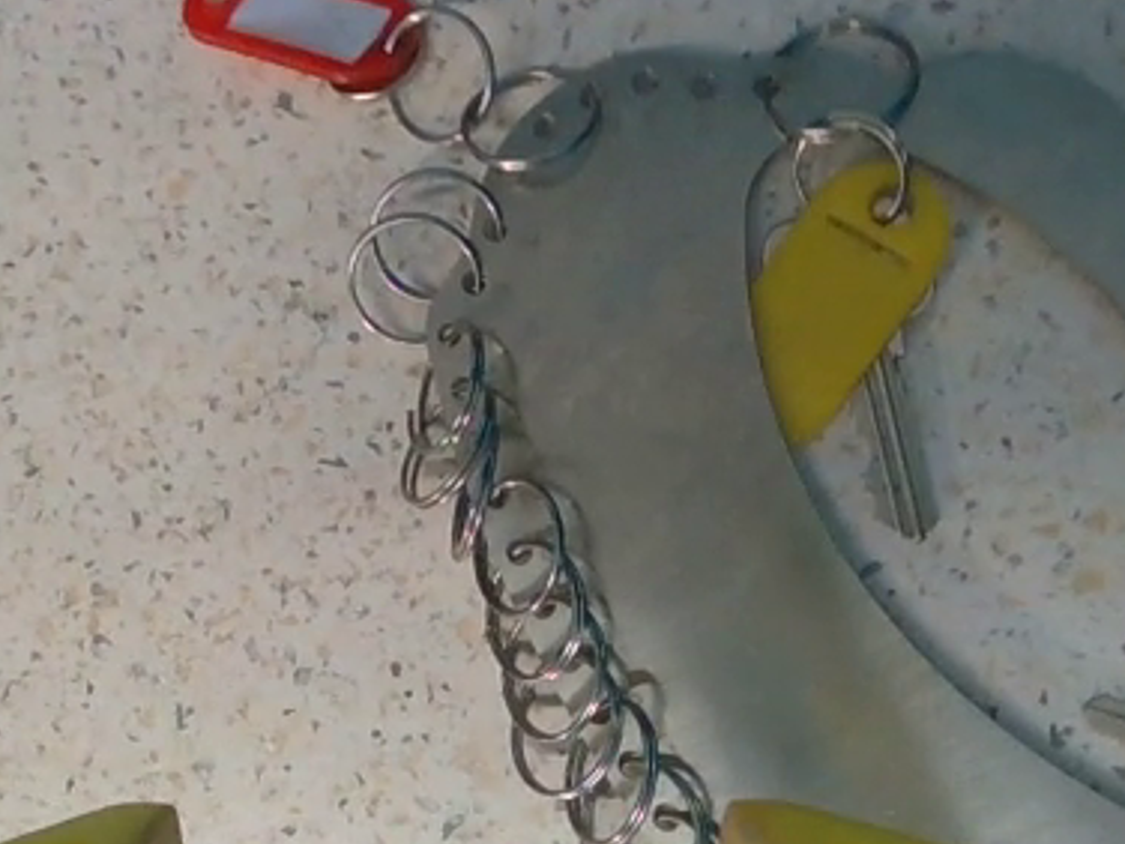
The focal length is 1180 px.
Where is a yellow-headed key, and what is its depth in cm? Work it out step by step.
Pixel: (842, 291)
Edge pixels: (767, 381), (926, 171)
Size in pixels = √((926 - 767)² + (381 - 171)²) = 263 px
Physical size ≈ 4.0 cm
Distance = focal length · physical size / size in pixels = 1180 · 4.0 / 263 = 17.9 cm
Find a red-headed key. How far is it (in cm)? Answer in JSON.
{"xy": [291, 13], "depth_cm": 21.8}
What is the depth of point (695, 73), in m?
0.194
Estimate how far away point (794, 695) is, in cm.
18.1
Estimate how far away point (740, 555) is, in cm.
18.6
